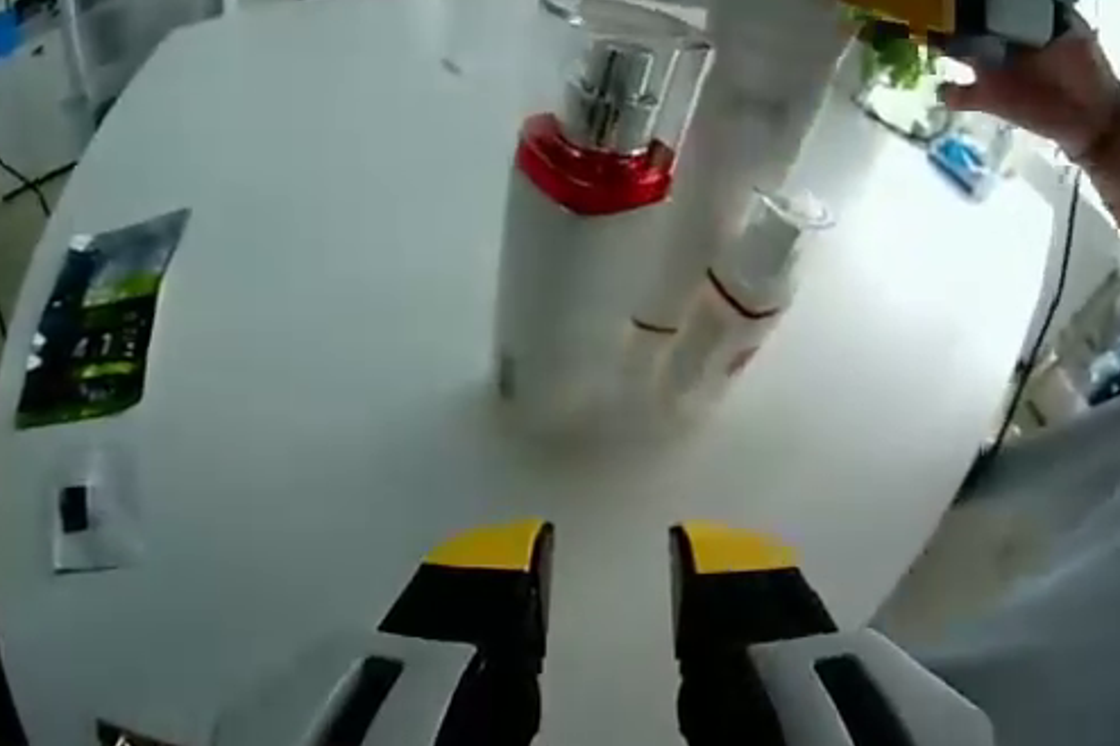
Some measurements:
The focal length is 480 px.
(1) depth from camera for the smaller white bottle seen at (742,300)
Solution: 16.3 centimetres
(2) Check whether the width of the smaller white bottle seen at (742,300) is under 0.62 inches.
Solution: No
